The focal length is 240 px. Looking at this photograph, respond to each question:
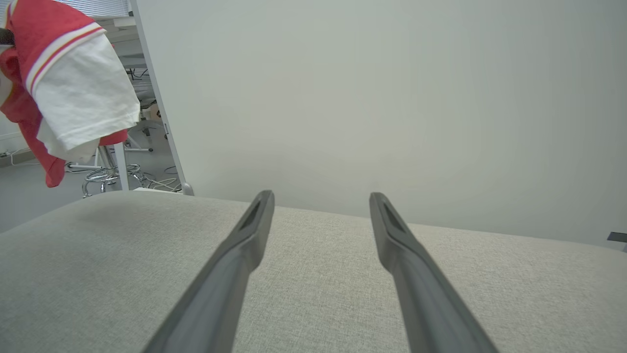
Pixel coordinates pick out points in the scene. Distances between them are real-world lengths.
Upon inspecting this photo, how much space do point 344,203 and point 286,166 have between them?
0.603 ft

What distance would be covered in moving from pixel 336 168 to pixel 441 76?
29.4cm

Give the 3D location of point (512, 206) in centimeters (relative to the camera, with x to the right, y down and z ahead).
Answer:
(41.0, 6.2, 48.1)

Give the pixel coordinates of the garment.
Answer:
[84,93]

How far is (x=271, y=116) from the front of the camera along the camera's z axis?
0.61 metres

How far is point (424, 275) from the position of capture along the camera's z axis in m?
0.07

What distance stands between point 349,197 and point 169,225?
0.40 m

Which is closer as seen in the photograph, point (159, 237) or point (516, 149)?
point (159, 237)

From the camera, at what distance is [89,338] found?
0.702 ft

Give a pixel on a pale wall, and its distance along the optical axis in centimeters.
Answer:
[367,98], 50.6 centimeters

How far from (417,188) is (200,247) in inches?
17.77

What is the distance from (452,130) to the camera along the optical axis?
0.47 metres

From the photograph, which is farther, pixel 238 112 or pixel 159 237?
pixel 238 112

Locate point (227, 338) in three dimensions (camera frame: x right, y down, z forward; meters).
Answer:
(-0.022, 0.042, 0.061)

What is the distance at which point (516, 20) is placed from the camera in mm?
368

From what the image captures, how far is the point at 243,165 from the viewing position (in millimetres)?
718

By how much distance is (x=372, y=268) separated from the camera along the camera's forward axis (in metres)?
0.28

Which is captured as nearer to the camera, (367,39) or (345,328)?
(345,328)

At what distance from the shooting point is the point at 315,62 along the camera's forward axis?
1.696 feet
